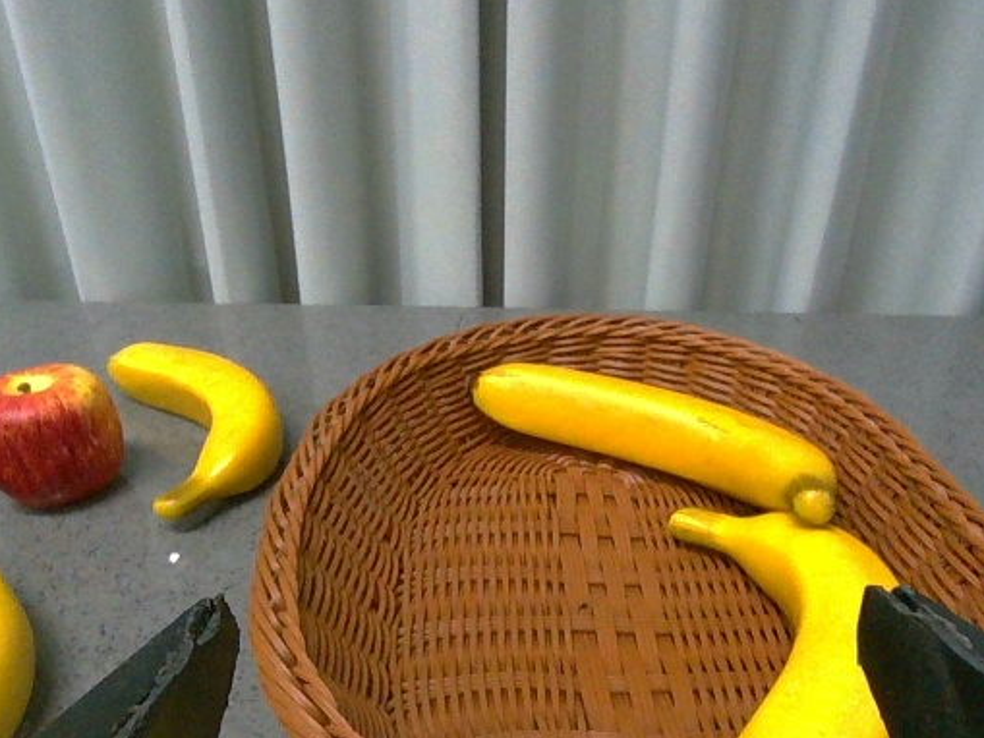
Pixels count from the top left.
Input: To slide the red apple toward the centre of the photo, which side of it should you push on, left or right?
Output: left
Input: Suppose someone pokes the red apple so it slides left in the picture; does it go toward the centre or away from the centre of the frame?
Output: away from the centre
